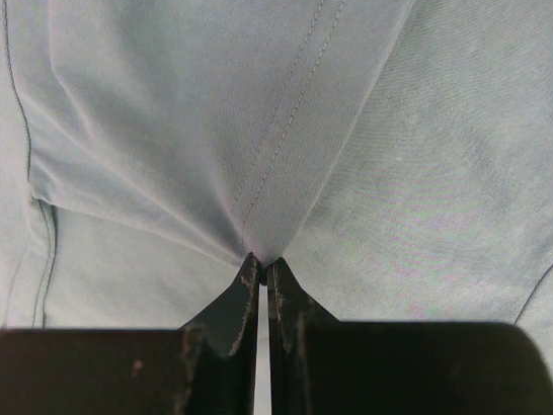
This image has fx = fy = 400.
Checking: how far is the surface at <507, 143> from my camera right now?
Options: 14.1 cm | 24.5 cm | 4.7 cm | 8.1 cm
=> 14.1 cm
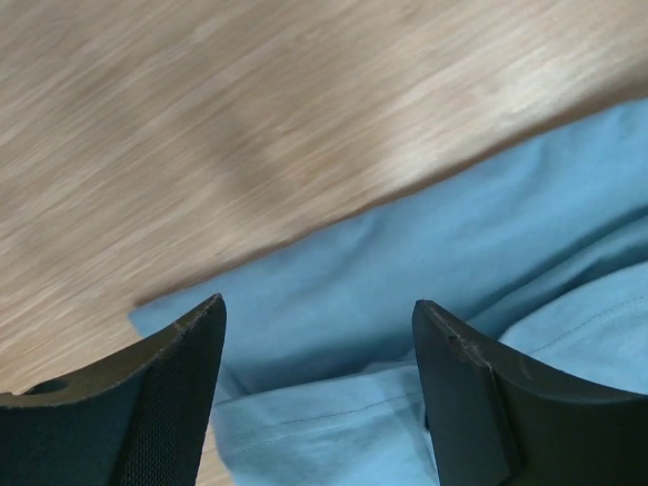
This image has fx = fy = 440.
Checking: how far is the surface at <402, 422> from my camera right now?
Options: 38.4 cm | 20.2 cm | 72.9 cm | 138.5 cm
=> 20.2 cm
